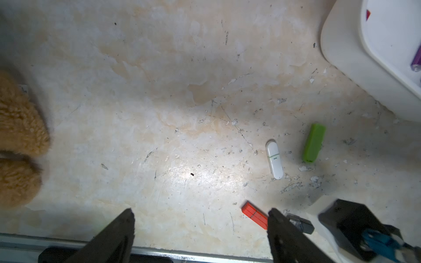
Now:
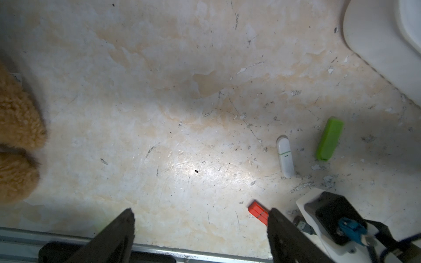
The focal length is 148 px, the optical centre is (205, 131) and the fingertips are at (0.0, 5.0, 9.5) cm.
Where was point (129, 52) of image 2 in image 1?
[129, 65]
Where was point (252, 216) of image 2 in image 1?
[246, 216]
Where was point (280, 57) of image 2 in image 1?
[266, 69]
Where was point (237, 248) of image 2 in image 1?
[232, 248]
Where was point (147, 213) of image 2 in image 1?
[145, 216]
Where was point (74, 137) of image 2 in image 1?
[76, 143]
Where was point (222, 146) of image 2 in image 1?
[215, 150]
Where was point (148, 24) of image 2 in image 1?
[147, 40]
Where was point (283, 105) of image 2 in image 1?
[271, 111]
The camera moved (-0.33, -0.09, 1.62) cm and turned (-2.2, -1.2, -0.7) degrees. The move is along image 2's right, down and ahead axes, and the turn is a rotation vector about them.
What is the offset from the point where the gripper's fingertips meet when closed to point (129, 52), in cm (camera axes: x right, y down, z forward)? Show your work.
Same point in image 1: (129, 65)
Lens distortion: small
With the camera's turn undone = (129, 65) rotated by (2.2, 1.2, 0.7) degrees = (132, 58)
Parallax in y = 58 - 52 = 6 px, too small to triangulate
Depth ≈ 18.1 cm
Right of the camera ≈ -9.4 cm
Down from the camera ≈ -9.2 cm
Offset = (right, down, depth) - fingertips = (-9.4, -9.2, 18.1) - (0.0, 5.0, 9.5) = (-9.4, -14.2, 8.6) cm
Is that point where the fingertips would close? no
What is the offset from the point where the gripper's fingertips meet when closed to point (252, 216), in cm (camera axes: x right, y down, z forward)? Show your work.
Same point in image 1: (246, 216)
Lens distortion: small
With the camera's turn undone = (246, 216) rotated by (2.2, 1.2, 0.7) degrees = (247, 210)
Parallax in y = 210 - 216 = -6 px, too small to triangulate
Depth ≈ 23.3 cm
Right of the camera ≈ 7.4 cm
Down from the camera ≈ 12.6 cm
Offset = (right, down, depth) - fingertips = (7.4, 12.6, 23.3) - (0.0, 5.0, 9.5) = (7.4, 7.6, 13.8) cm
Is that point where the fingertips would close? no
